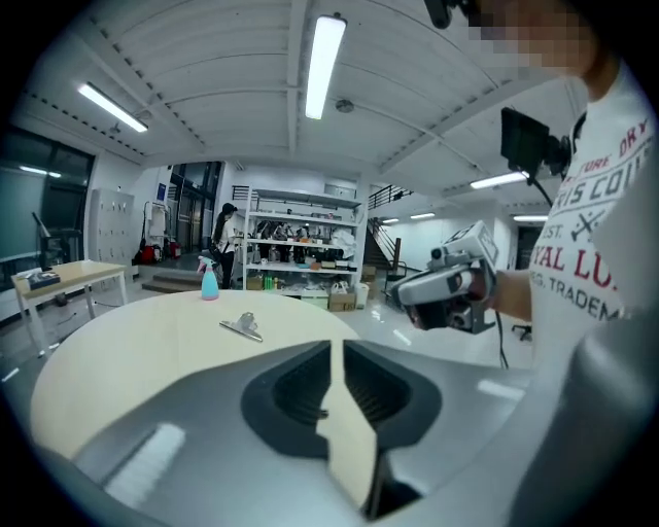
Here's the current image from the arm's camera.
- Estimate the camera's range to the point at (386, 279).
- about 3.05m
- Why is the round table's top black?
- It isn't black; it's a pale wood colour.
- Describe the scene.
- A fisheye view shows a large indoor workspace with a pale round table holding a spray bottle and a metal clip. A person in a white printed shirt holds a device on the right, while someone in the background stands near white shelves full of items. Long lights hang from the white ceiling, and a rectangular table stands on the left.
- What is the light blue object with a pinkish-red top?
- A spray bottle.
- Looking at this photo, what's the depth of the clip at (242, 327)?
- about 0.42m
